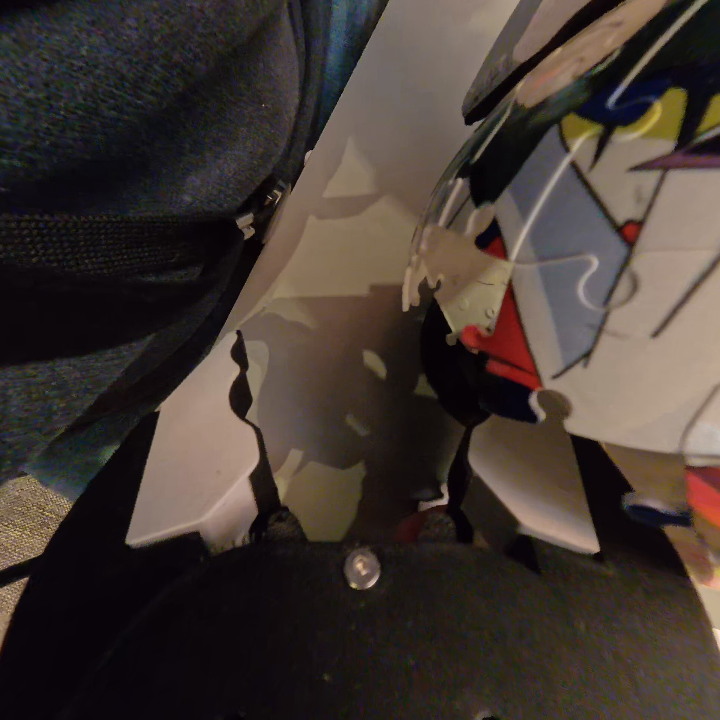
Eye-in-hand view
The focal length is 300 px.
In the actual world, the point at (348, 618) is how far from the ball located at (603, 292)? (Unit: cm) A rough figure will do.

about 6 centimeters

Pick the farther one: the point at (533, 444) or the ball located at (603, 292).

the point at (533, 444)

Say whether the point at (348, 618) sits closer to the lens than the point at (9, 420) does. Answer yes or no.

yes

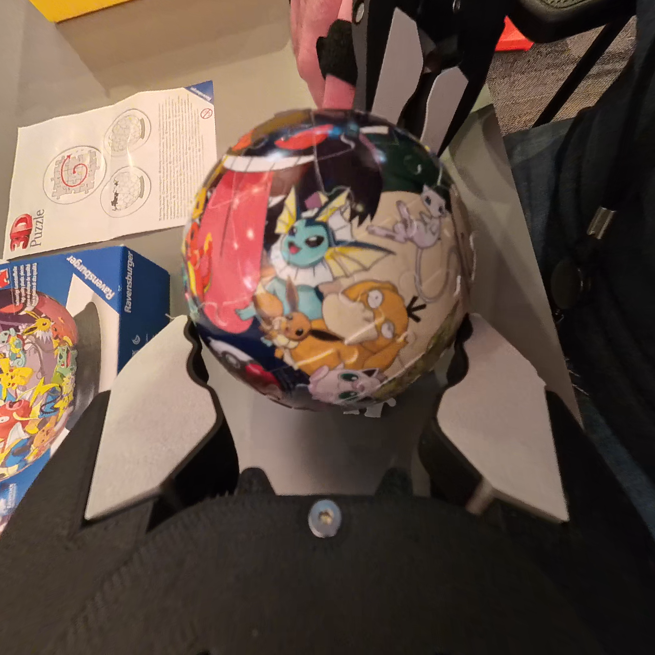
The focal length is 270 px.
In the actual world, the white folded paper leaflet located at (117, 170) is how far from the blue cardboard box located at (142, 294)? (Unit: cm) A rough figure will do.

about 15 centimeters

Pick the farther one: the white folded paper leaflet located at (117, 170) or the blue cardboard box located at (142, 294).

the white folded paper leaflet

Say whether the point at (44, 221) sits closer to the lens than the point at (444, 275) does. Answer yes or no.

no

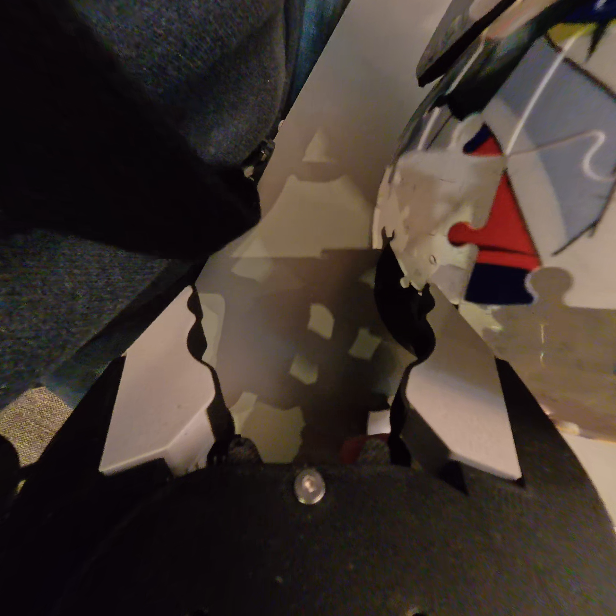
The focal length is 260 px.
In the actual world, the point at (283, 407) is how far from the puzzle ball located at (533, 206)? (Unit: cm) A rough figure will do.

about 13 centimeters

Pick the farther one: the puzzle ball located at (533, 206) or the point at (330, 390).

the point at (330, 390)

Say whether the point at (166, 41) sits closer to the lens than the point at (400, 60) does. Answer yes or no.

yes

